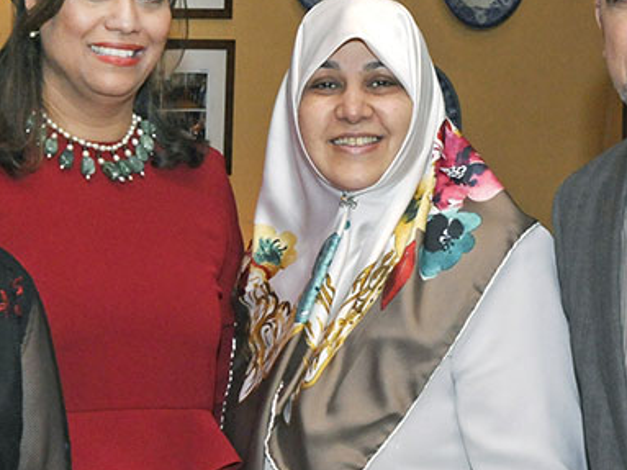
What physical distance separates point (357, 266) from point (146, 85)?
0.47 meters

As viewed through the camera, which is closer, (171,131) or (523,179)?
(171,131)

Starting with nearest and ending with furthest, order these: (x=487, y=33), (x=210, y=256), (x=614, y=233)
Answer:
(x=614, y=233), (x=210, y=256), (x=487, y=33)

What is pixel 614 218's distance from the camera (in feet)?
6.64

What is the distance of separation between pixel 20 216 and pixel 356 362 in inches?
19.7

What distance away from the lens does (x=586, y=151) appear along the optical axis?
6.21 m

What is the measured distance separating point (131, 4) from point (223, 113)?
2858 mm

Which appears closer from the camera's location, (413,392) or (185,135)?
(413,392)

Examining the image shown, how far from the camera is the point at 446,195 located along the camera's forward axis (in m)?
2.12

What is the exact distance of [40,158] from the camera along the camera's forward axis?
90.0 inches

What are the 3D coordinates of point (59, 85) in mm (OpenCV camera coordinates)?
(-346, -203, 2306)

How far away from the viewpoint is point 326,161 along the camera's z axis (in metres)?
2.15

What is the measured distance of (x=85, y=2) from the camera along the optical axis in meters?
2.26

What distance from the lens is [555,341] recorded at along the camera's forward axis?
204cm

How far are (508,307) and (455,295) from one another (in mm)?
65

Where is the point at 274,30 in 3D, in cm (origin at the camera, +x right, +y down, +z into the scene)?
(-12, -64, 527)

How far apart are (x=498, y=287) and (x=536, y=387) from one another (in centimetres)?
13

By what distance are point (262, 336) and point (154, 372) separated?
0.16 meters

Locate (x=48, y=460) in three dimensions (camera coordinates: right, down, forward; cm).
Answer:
(-32, 27, 204)

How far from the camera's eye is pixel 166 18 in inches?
91.1

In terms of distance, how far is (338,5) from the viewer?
215 cm

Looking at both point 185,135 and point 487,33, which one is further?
point 487,33

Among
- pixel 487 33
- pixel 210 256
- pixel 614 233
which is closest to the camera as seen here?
pixel 614 233
